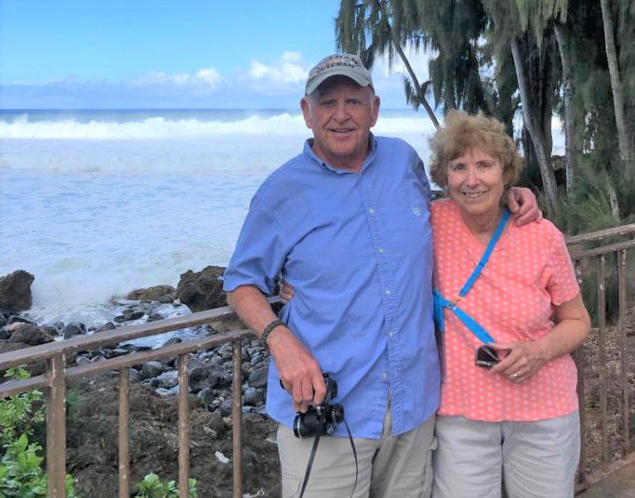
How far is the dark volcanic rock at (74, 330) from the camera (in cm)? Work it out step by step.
Edge pixels: (62, 332), (85, 326)
Real size ~ 30.8 cm
Size in pixels = sqrt((85 - 62)**2 + (332 - 326)**2) = 24 px
Focal length ~ 720 px
Distance = focal length * real size / size in pixels = 720 * 30.8 / 24 = 924.0 cm
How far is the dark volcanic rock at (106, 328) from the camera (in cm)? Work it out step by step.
Edge pixels: (93, 331), (116, 325)
Real size ~ 31.1 cm
Size in pixels = sqrt((116 - 93)**2 + (331 - 325)**2) = 24 px
Distance = focal length * real size / size in pixels = 720 * 31.1 / 24 = 933.0 cm
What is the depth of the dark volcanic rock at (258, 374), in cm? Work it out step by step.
Edge pixels: (261, 365), (261, 386)
Real size ~ 19.5 cm
Size in pixels = 386 - 365 = 21 px
Distance = focal length * real size / size in pixels = 720 * 19.5 / 21 = 668.6 cm
